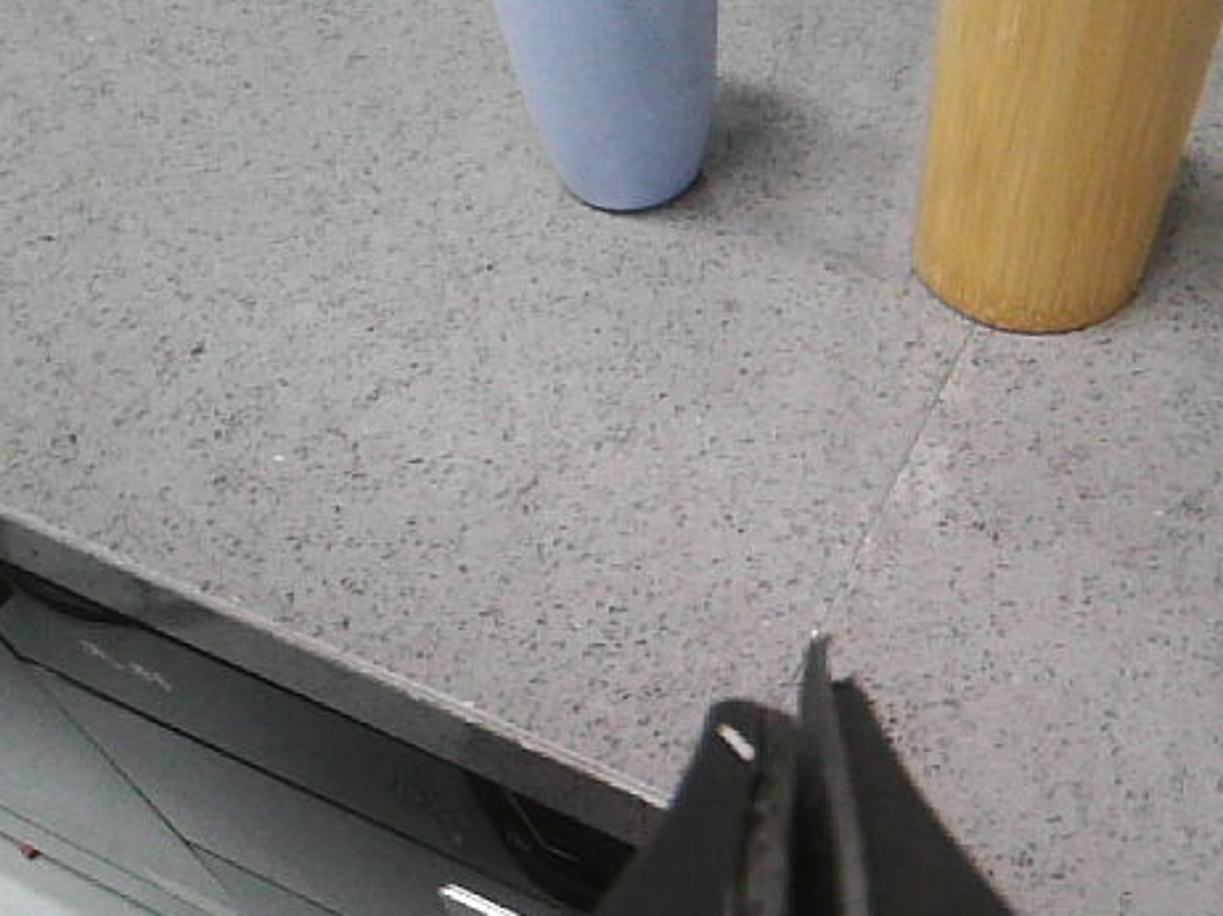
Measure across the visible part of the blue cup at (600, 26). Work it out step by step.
True size ≈ 6.9 cm
Edge pixels: (501, 26), (716, 26)
Apparent size = 716 - 501 = 215 px
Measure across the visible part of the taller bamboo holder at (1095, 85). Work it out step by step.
True size ≈ 7.6 cm
Edge pixels: (936, 68), (1197, 96)
Apparent size = √((1197 - 936)² + (96 - 68)²) = 262 px
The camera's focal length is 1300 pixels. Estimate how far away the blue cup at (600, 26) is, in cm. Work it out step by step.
Depth = focal length × true size / apparent size = 1300 × 6.9 / 215 = 41.7 cm
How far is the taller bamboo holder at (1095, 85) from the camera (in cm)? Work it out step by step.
Depth = focal length × true size / apparent size = 1300 × 7.6 / 262 = 37.7 cm
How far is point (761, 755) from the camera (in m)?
0.100
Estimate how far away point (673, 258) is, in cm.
46.4
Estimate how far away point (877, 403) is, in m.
0.419
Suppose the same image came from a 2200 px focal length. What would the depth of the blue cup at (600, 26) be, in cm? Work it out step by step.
Depth = focal length × true size / apparent size = 2200 × 6.9 / 215 = 70.6 cm
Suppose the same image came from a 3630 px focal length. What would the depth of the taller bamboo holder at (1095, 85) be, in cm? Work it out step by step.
Depth = focal length × true size / apparent size = 3630 × 7.6 / 262 = 105.3 cm
